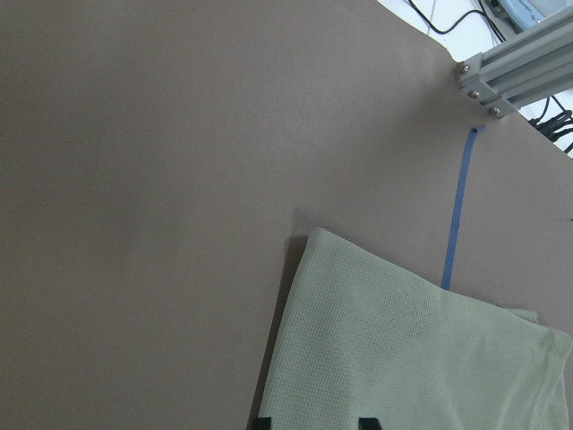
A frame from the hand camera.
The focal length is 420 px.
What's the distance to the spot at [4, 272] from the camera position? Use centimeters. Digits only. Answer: 20.9
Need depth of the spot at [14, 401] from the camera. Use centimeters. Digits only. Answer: 20.3
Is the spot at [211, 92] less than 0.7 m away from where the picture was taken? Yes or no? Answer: Yes
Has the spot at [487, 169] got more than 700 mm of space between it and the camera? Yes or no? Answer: No
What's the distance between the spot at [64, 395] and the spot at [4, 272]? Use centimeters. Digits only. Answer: 7.0
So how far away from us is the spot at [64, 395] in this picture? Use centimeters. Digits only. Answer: 21.3
